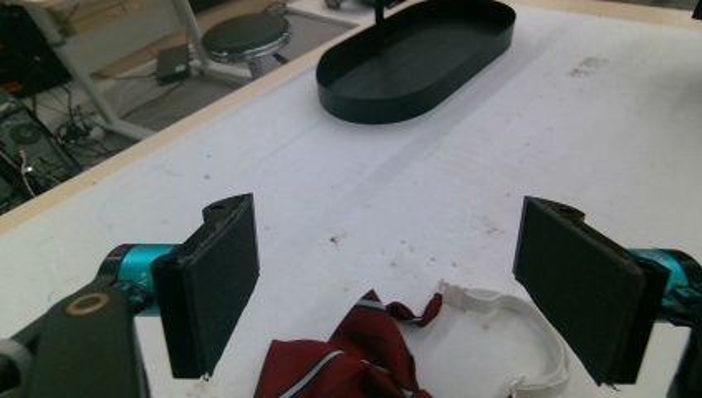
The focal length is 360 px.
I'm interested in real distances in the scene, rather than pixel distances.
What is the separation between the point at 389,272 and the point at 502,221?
0.09m

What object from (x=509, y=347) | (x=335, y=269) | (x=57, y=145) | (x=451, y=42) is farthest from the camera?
(x=57, y=145)

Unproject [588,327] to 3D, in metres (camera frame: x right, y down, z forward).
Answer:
(0.049, 0.026, 0.073)

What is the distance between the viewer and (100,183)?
0.36 metres

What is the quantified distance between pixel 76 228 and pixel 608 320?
39.2 centimetres

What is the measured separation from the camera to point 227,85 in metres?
1.89

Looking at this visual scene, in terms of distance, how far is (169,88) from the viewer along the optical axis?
194.9 cm

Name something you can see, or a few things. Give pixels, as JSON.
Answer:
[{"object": "bow tie", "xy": [343, 367]}]

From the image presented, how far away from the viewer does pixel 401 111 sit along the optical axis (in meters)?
0.36

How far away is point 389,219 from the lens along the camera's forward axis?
28.2cm

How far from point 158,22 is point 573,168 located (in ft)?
6.41

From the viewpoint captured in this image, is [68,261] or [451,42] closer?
[68,261]

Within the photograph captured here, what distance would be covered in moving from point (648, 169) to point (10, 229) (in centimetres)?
55.8

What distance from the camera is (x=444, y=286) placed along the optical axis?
0.729ft

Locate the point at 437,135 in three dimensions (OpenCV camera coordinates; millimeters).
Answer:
(84, -62, 348)

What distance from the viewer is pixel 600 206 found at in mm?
265

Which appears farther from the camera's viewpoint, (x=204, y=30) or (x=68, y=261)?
(x=204, y=30)

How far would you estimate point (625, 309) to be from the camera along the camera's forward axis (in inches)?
2.50
